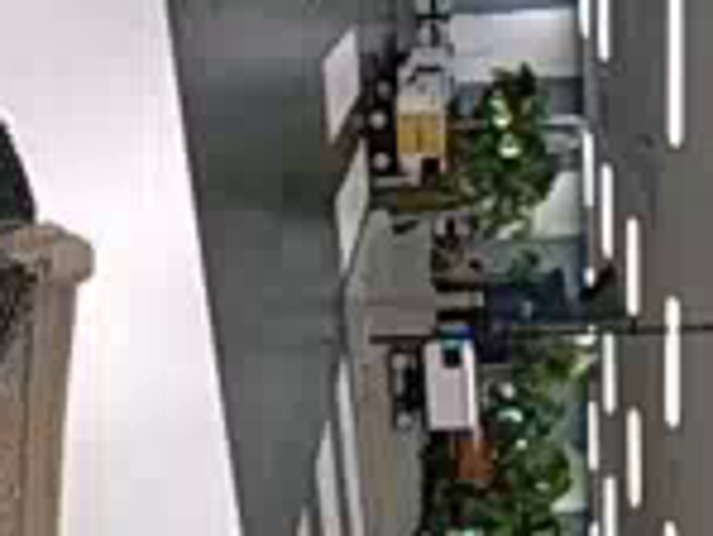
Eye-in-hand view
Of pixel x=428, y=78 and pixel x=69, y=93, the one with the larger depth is pixel x=428, y=78.
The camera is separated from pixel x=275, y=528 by 467 centimetres.
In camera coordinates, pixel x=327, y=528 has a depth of 597 centimetres.
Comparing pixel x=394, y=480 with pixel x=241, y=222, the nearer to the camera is pixel x=241, y=222.
